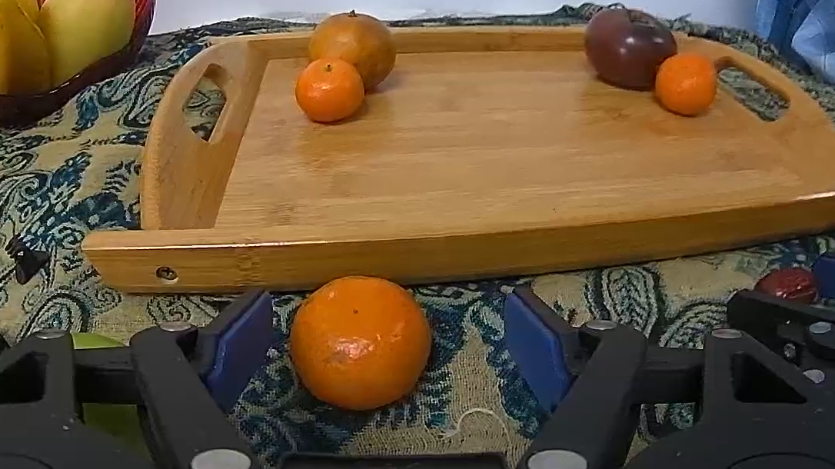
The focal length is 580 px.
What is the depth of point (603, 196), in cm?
24.6
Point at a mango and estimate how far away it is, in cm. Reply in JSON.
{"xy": [85, 20], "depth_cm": 36.5}
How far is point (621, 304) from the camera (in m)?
0.193
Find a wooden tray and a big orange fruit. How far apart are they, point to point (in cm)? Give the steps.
Wooden tray: at (491, 158), depth ≈ 27.6 cm
Big orange fruit: at (358, 339), depth ≈ 15.2 cm
Gap in the image plane ≈ 7.6 cm
Depth gap = 27.6 − 15.2 = 12.4 cm
Total distance = √(gap in the image plane² + depth gap²) = √(7.6² + 12.4²) = 14.5 cm
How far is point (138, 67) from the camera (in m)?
0.447
